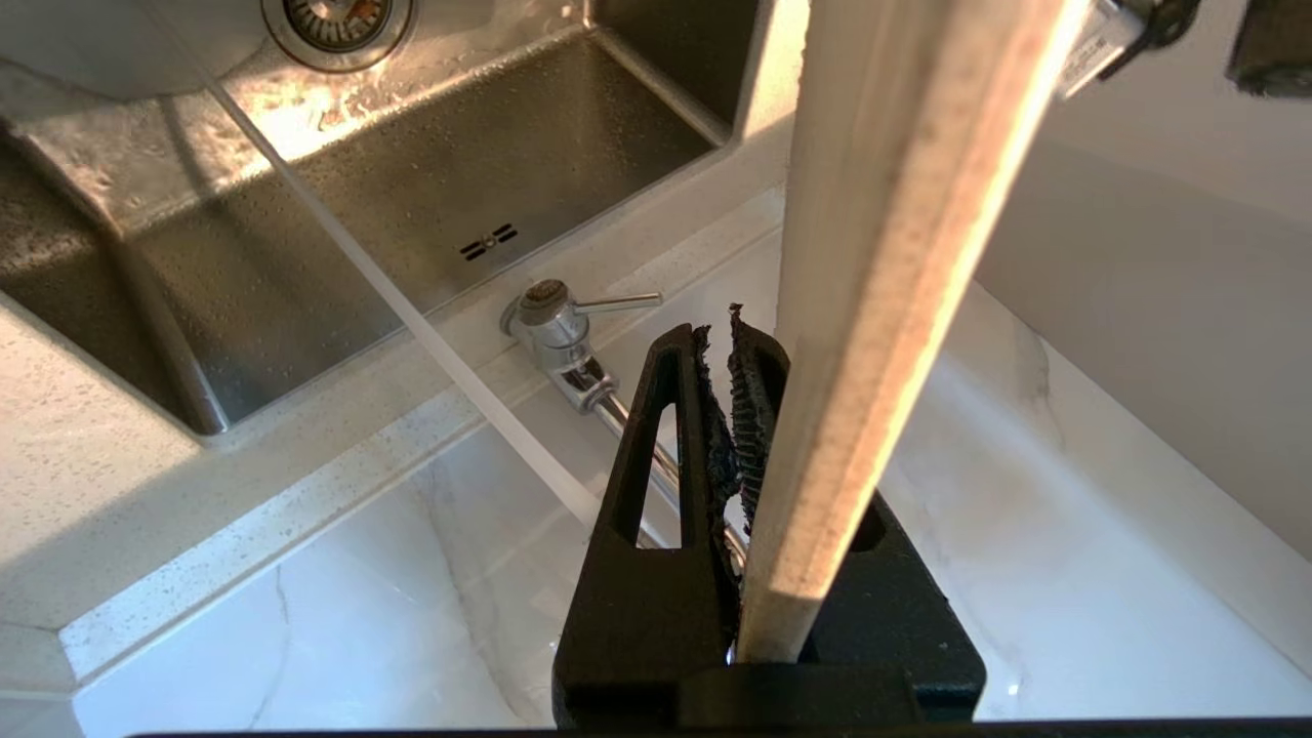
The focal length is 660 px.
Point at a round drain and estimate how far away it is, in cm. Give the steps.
Position in the image: (334, 34)
Edge pixels: (273, 35), (401, 35)
Size in pixels = 401 − 273 = 128 px
Real size ≈ 10.0 cm
Distance from the camera = focal length × real size / size in pixels = 660 × 10.0 / 128 = 51.6 cm
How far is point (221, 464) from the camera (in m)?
0.467
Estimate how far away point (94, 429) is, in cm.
37.3
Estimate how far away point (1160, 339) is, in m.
0.584
